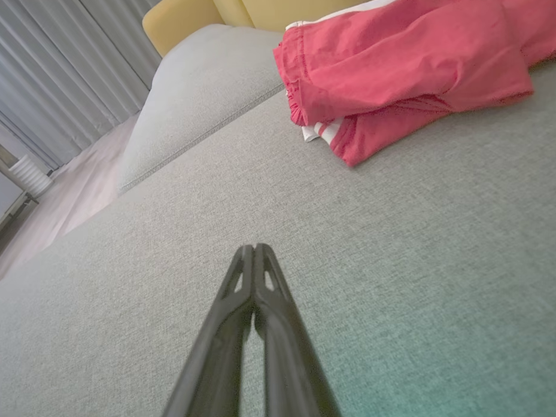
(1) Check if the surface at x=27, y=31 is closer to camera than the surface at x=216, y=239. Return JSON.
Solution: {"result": false}
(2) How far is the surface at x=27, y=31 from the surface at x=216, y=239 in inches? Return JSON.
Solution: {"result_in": 158.0}
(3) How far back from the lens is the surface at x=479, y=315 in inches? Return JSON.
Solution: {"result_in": 4.9}
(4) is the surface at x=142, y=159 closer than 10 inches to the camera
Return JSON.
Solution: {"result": false}
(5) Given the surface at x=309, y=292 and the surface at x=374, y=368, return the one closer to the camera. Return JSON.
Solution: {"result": "surface at x=374, y=368"}
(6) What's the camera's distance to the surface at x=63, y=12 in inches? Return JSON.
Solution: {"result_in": 110.6}
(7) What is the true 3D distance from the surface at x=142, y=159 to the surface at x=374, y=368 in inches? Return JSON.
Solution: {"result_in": 24.1}
